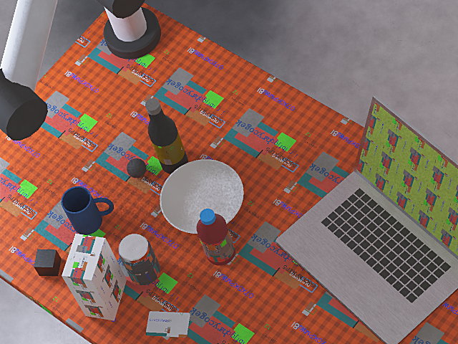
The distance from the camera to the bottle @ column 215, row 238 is two hundred eighty-four centimetres.
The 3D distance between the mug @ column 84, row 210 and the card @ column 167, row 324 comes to thirty centimetres.
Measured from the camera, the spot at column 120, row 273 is two hundred ninety-one centimetres away.
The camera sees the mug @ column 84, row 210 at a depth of two hundred ninety-four centimetres.
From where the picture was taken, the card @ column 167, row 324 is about two hundred eighty-nine centimetres away.
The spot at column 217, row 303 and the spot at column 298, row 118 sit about forty-six centimetres from each other.
